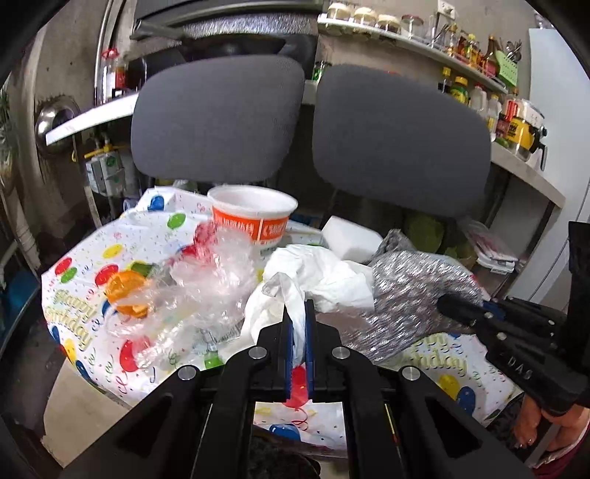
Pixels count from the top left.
> Please report the distance between the lens and the point at (176, 397). Reply in plain English.
Close to 5.2 cm.
> Tell me which of the point at (263, 98) and the point at (212, 278) is more distant from the lens. Reply in plain English.
The point at (263, 98), by depth.
> I want the one farther from the camera, the point at (315, 193) or the point at (474, 265). Reply in plain English.
The point at (315, 193), I'd say.
> Check if the point at (152, 118) is closer to camera than the point at (304, 422). True or false?
false
> How distant is the point at (212, 278) from the point at (474, 265)? Reply in plain English.
About 91.4 cm apart.
